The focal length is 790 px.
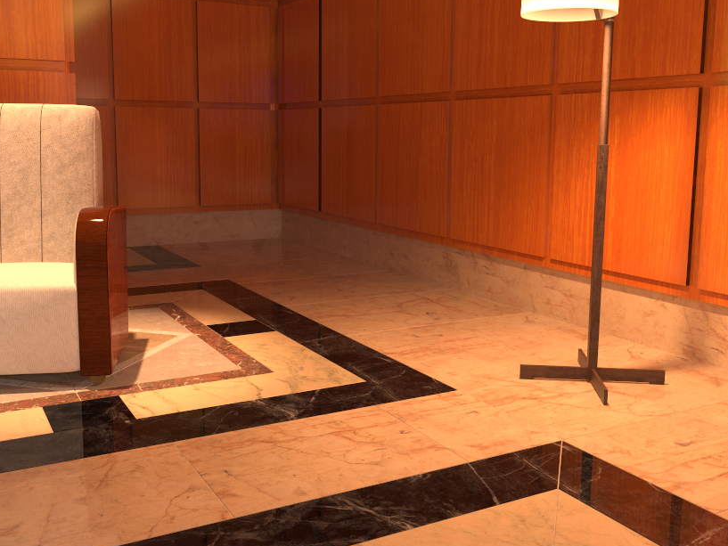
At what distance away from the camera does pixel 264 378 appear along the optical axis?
2814 millimetres

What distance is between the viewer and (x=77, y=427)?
2327mm

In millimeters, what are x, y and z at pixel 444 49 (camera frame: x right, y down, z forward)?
(438, -1222, 4272)

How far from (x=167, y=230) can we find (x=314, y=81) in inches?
63.7

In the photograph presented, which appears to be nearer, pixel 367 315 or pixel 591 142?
pixel 591 142

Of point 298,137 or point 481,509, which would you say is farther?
point 298,137

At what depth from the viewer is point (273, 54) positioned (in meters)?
6.24

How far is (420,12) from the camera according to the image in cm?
444

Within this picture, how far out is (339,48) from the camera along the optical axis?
531 centimetres

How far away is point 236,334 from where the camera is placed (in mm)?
3411

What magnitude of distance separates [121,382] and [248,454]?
802 millimetres

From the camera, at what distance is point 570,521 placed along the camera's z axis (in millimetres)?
1807

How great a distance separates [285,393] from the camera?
2.65m

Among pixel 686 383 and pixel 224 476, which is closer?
pixel 224 476

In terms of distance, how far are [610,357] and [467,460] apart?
122cm

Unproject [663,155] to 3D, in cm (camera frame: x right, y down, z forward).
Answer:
(117, -46, 308)

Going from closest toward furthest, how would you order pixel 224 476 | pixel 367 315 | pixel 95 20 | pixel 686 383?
1. pixel 224 476
2. pixel 686 383
3. pixel 367 315
4. pixel 95 20

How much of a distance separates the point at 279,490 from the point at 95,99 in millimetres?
4452

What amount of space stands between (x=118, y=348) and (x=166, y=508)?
1.13 m

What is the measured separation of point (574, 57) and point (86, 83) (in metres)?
3.62

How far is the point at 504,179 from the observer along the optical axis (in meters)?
3.92

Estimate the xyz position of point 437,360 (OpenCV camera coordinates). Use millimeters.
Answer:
(285, 335, 3059)

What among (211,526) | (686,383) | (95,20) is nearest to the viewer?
(211,526)
